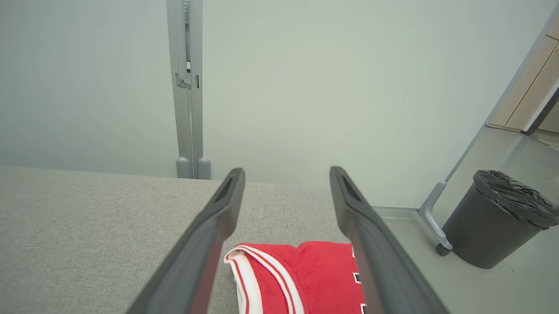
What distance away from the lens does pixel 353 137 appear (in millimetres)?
758

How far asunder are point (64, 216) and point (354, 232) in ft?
1.328

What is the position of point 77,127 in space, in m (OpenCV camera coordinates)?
(-0.585, -0.083, 0.604)

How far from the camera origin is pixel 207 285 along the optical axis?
65mm

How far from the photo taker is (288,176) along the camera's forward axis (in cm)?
79.8

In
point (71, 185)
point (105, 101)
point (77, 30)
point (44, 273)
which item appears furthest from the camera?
point (105, 101)

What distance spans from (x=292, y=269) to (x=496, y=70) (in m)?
0.958

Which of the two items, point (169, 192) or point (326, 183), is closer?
point (169, 192)

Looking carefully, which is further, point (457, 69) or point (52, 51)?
point (457, 69)

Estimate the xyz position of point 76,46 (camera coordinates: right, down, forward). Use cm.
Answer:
(-50.3, -27.0, 50.6)

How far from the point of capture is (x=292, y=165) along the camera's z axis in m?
0.778

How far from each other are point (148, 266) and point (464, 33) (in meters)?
0.951

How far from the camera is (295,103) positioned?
665 mm

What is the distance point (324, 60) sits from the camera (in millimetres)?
614

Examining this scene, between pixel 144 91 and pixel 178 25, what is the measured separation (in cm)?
20.0

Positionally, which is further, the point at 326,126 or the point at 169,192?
the point at 326,126

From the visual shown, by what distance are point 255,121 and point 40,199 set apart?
49.7 centimetres

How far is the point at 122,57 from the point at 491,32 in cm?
106.9

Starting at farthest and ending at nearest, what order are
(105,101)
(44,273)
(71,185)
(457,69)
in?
(457,69) > (105,101) > (71,185) > (44,273)

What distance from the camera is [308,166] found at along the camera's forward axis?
0.788 metres

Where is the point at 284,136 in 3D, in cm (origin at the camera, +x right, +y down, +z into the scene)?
(1.8, -6.3, 71.7)

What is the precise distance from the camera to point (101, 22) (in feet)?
1.609

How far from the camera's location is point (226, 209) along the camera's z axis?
8.2cm
